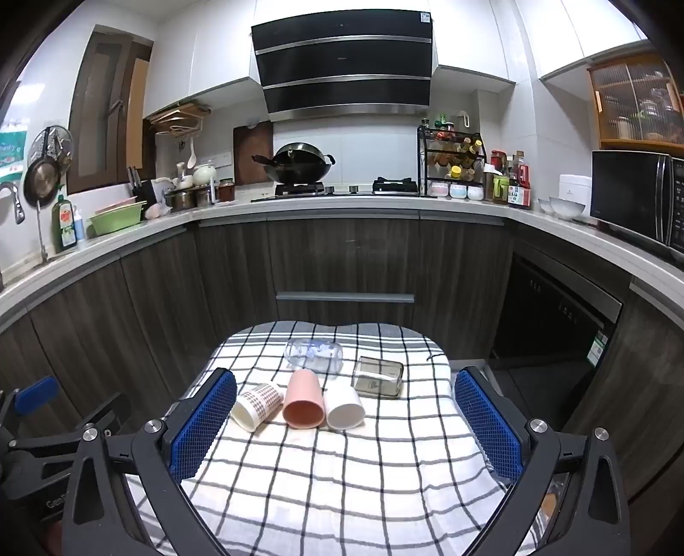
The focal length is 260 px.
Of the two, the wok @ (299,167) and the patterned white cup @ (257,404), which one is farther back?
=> wok
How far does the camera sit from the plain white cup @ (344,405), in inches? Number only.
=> 16.0
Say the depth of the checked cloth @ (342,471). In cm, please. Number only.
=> 34.4
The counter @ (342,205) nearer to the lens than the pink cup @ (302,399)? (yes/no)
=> no
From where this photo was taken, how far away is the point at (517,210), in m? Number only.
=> 0.783
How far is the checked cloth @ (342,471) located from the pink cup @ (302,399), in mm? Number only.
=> 138
